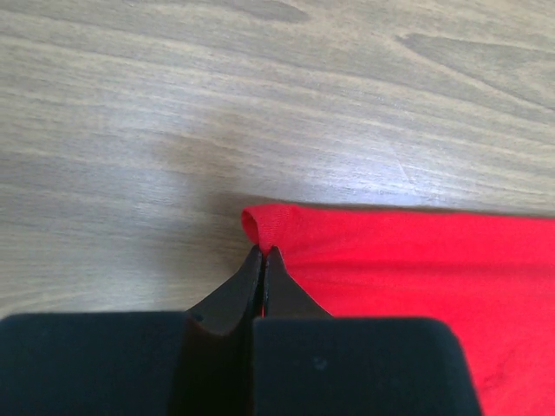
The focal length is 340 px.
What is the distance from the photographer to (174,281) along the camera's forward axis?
171 millimetres

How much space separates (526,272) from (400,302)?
3.58 inches

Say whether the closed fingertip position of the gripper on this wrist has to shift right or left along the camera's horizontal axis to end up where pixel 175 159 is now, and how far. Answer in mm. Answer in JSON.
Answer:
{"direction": "left", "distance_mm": 44}

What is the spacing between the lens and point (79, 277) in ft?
0.529

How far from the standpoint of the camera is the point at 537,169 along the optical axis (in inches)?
8.31

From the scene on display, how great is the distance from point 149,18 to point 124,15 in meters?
0.011

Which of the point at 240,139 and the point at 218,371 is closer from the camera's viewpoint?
the point at 218,371

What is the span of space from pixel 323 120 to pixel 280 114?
0.075 ft

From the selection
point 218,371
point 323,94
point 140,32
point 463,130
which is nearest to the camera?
point 218,371

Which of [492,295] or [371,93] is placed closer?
[371,93]

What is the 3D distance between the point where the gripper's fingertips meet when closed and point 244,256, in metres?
0.031

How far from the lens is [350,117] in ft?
0.591

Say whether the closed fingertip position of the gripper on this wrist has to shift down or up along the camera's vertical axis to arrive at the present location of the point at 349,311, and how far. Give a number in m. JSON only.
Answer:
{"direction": "down", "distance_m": 0.038}

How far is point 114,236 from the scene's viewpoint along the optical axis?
0.162m

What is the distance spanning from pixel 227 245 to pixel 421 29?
0.155 meters

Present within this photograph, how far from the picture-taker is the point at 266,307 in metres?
0.085

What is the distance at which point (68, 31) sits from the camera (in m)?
0.147

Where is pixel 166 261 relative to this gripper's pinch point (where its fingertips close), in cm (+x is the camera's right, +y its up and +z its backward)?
(-5.0, -0.6, -2.0)

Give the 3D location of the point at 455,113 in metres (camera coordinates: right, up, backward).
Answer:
(0.101, 0.057, -0.193)

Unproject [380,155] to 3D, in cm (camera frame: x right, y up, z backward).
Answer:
(5.5, 3.1, -18.6)

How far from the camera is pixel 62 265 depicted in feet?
0.522

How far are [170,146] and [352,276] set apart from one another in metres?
0.118

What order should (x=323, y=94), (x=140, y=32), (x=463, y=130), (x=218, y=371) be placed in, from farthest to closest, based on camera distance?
(x=463, y=130), (x=323, y=94), (x=140, y=32), (x=218, y=371)

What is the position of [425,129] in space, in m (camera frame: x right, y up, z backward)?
(0.082, 0.047, -0.190)

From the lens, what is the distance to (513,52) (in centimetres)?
19.6

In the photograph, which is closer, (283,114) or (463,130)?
(283,114)

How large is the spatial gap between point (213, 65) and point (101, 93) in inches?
2.09
